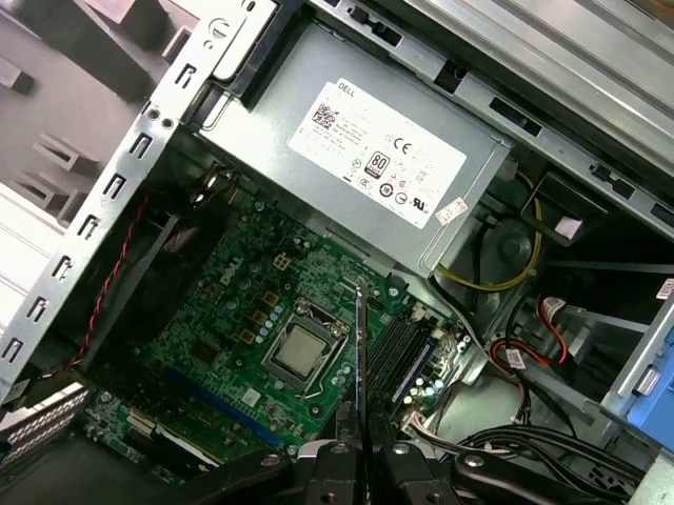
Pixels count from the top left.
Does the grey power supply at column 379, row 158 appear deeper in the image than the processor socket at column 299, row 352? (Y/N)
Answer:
N
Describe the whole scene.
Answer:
The view looks down into an open desktop computer case, with a green circuit board, an exposed processor and a metal box with a white label. Loose cables run along the right side, and a blue part is visible at the right edge. The dark gripper reaches in from the bottom, holding a thin, upright item.
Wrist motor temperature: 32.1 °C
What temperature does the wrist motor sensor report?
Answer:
32.1 °C
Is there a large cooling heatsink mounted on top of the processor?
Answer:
No, it's uncovered
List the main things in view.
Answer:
Computer case, motherboard, processor, memory slots, power supply, cables, gripper
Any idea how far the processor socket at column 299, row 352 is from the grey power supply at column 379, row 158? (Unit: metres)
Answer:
0.193 m
